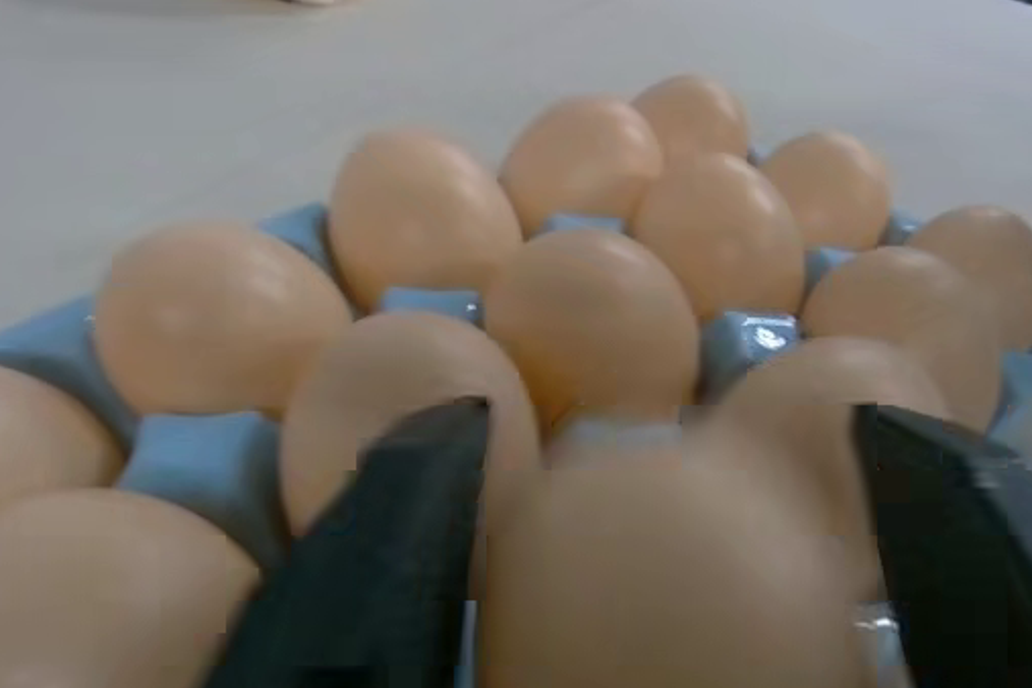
Width of the egg seen at <420, 218> please.
=> Approximately 35 millimeters
Estimate depth: the egg seen at <420, 218>.
=> Approximately 151 millimeters
